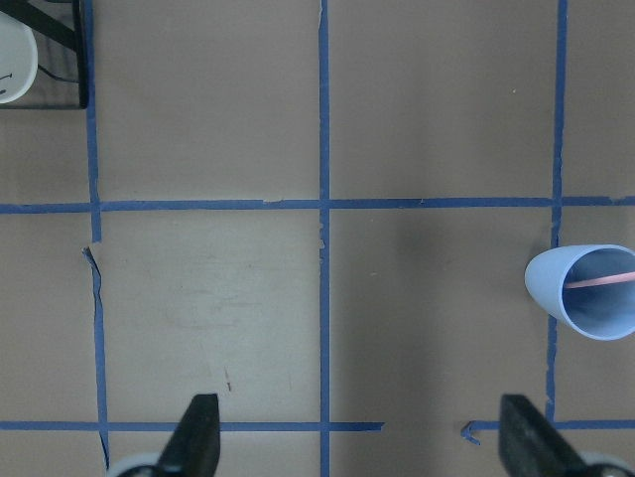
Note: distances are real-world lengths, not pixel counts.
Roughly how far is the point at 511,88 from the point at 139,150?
0.386m

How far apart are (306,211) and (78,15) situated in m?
0.302

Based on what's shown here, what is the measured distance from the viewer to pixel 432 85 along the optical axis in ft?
1.529

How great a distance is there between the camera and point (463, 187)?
47.3 cm

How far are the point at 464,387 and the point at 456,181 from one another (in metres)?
0.217

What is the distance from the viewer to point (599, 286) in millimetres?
437

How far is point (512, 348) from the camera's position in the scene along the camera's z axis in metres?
0.485

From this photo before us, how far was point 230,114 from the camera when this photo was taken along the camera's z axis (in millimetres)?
470

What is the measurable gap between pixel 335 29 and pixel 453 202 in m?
0.212

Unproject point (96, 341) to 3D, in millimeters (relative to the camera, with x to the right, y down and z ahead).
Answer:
(-240, 110, 488)

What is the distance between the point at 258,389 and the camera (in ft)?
1.608

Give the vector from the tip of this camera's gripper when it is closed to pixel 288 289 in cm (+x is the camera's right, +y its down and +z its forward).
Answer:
(-4.7, -0.4, 32.2)

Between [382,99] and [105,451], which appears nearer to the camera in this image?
[382,99]

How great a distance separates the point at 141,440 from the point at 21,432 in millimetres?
132

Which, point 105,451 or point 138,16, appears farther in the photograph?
point 105,451

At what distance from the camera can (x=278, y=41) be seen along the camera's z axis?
0.464 m

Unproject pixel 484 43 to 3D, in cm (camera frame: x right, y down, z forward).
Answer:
(16.4, -19.6, 46.2)

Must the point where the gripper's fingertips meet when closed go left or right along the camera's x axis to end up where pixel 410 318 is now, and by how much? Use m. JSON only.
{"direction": "right", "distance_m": 0.081}

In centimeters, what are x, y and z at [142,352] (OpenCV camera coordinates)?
(-19.1, 12.2, 48.9)

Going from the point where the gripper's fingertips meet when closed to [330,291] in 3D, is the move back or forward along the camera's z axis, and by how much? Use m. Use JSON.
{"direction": "forward", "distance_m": 0.322}

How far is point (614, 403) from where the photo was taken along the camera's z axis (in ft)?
1.601

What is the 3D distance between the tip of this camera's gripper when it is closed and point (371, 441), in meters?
0.371

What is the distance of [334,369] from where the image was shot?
48.8cm

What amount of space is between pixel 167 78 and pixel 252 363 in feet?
1.012
